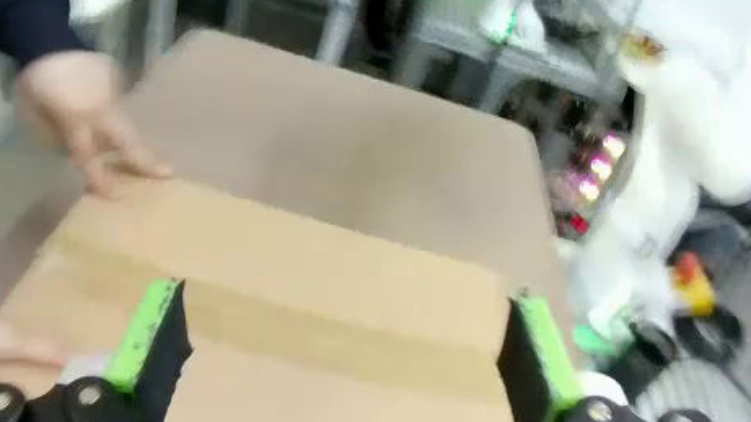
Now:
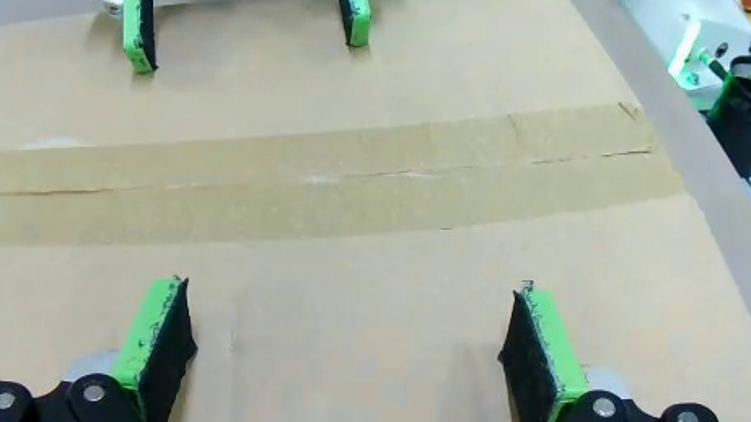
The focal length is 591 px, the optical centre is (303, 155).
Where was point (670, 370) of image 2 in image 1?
out of view
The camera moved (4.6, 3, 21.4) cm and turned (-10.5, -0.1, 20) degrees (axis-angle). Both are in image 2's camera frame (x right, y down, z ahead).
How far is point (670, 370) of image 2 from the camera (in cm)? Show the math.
Same point in image 1: out of view, so can't triangulate
Depth by eye ~ 13.2 cm
